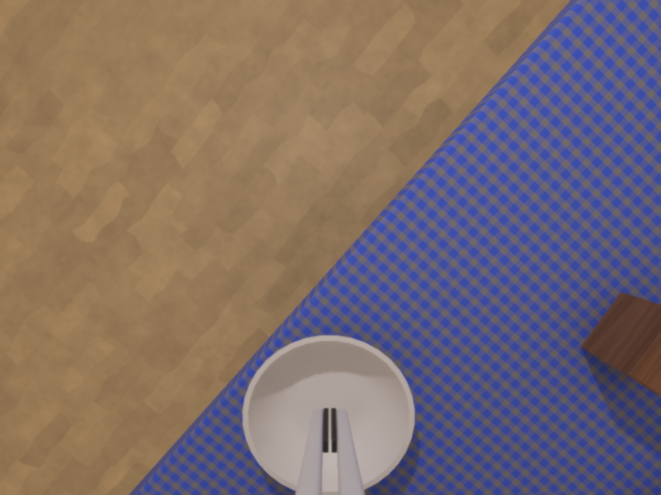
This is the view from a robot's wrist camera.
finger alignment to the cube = Right: 16.1 cm, up: 1.1 cm.
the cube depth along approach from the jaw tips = 5.2 cm.
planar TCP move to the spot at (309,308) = Left: 1.2 cm, up: 2.0 cm.
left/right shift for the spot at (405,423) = Right: 4.2 cm.
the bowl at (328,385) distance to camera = 24.3 cm.
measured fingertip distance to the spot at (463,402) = 12.0 cm.
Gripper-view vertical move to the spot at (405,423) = Down.
